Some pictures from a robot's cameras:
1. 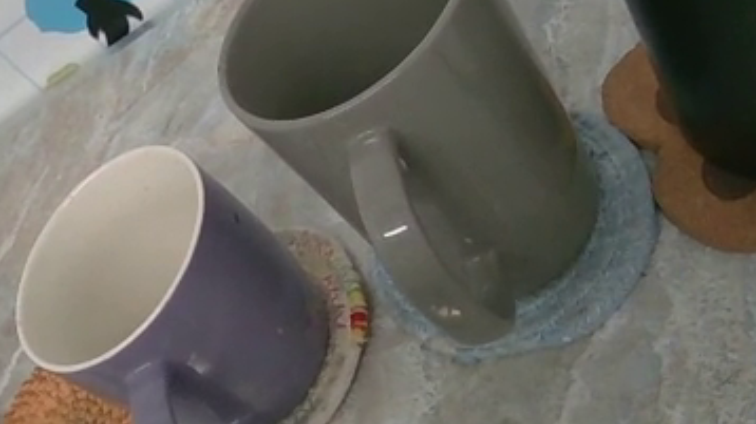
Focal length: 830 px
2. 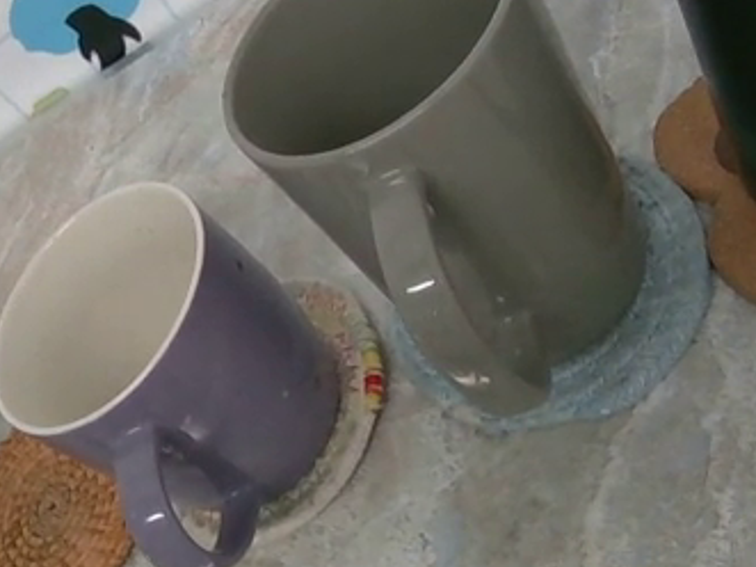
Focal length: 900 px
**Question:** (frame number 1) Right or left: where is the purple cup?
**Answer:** Left

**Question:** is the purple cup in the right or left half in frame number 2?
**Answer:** Left

